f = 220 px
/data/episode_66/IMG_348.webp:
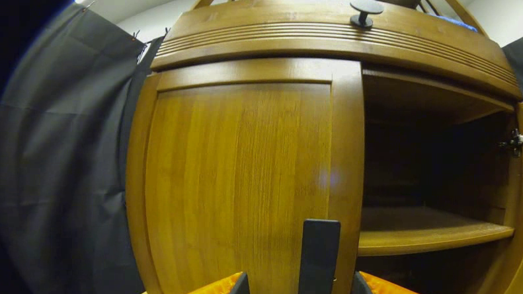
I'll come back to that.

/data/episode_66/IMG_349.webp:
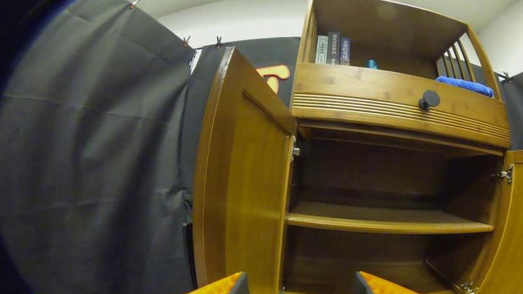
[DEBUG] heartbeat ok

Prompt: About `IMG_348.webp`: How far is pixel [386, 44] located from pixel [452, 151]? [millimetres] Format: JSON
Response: {"value_mm": 348}

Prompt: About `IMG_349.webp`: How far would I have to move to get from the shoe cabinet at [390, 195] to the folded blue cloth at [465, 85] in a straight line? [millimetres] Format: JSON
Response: {"value_mm": 487}

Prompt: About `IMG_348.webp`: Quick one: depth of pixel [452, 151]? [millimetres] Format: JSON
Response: {"value_mm": 332}

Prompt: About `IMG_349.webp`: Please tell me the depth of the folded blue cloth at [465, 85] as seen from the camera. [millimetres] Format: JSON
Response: {"value_mm": 319}

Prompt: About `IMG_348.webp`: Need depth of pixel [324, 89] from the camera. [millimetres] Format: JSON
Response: {"value_mm": 192}

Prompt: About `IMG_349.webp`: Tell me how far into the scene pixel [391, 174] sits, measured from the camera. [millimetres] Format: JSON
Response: {"value_mm": 619}

